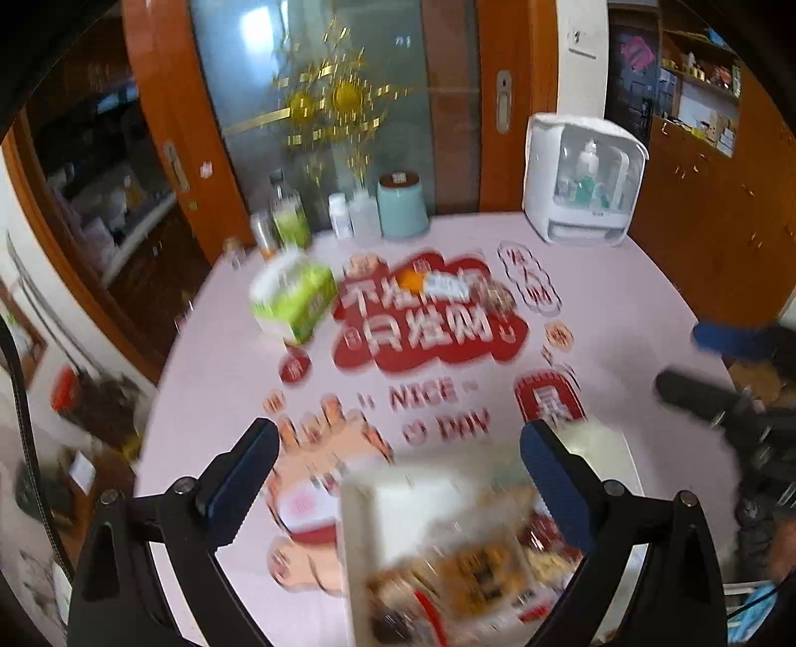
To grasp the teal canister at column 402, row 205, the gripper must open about 99 mm.
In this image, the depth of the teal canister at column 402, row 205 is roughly 606 mm.
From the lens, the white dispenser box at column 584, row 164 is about 482 mm away.
